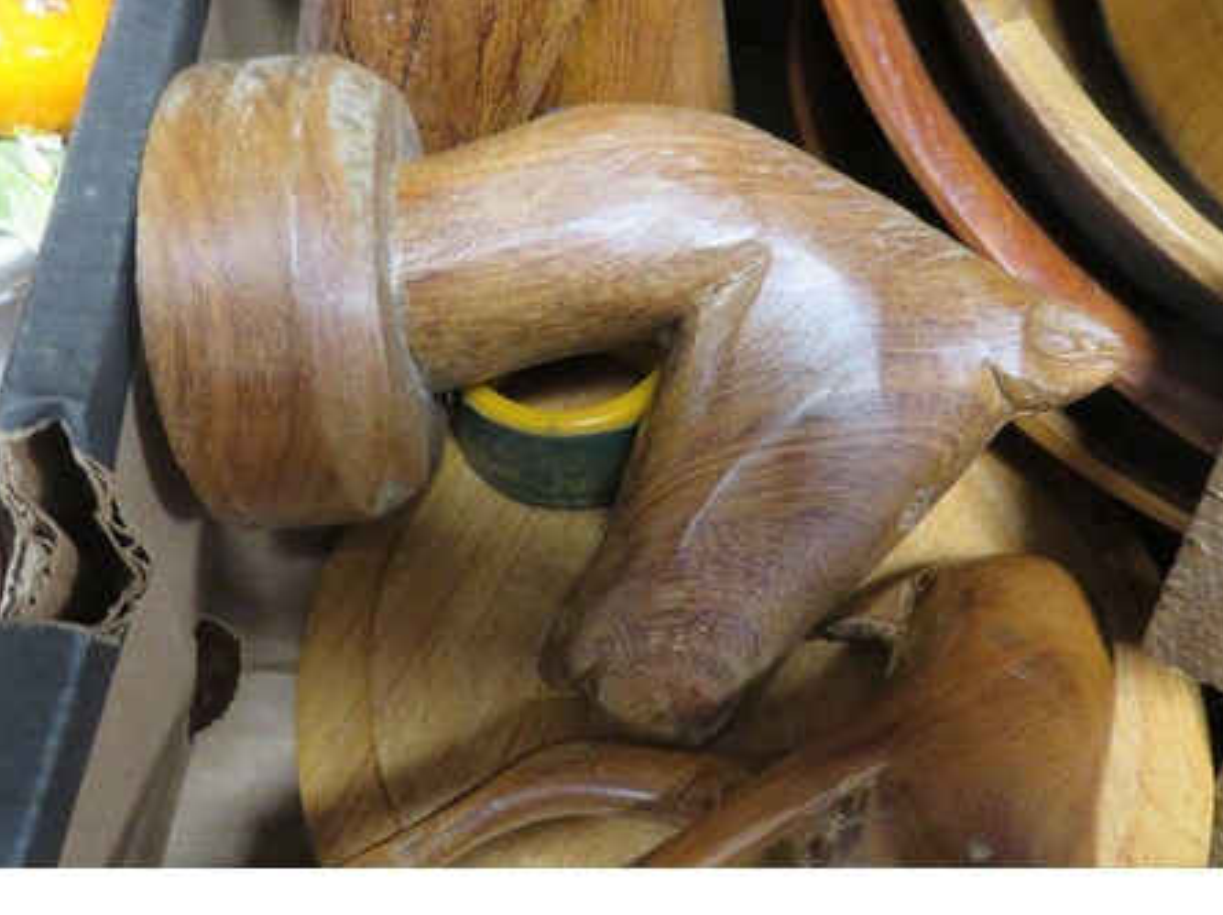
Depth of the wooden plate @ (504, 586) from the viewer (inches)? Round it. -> The wooden plate @ (504, 586) sits about 22 in away.
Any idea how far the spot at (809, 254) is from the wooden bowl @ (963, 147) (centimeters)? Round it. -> 7 cm or so.
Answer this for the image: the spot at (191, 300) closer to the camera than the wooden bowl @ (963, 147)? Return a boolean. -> true
